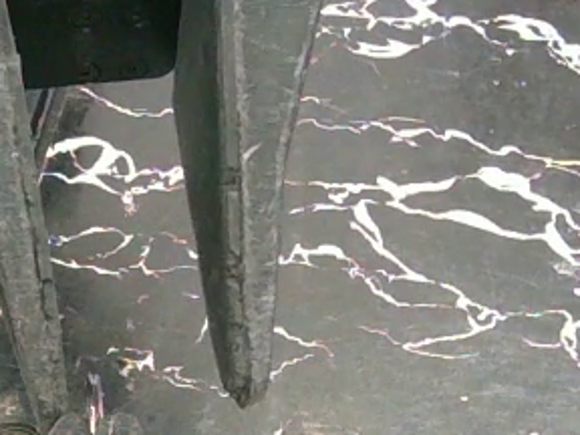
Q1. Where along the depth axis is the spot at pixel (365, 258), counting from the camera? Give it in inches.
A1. The spot at pixel (365, 258) sits about 13.3 in away.

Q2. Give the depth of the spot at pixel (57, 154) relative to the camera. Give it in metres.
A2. About 0.349 m.

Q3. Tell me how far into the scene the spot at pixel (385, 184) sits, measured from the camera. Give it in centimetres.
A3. I'd say 36.7 cm.

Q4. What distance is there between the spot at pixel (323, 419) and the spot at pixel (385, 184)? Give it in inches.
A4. They're about 4.5 in apart.

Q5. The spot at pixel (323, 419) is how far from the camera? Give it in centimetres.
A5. Around 28.8 cm.

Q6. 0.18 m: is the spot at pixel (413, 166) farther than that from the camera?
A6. Yep.

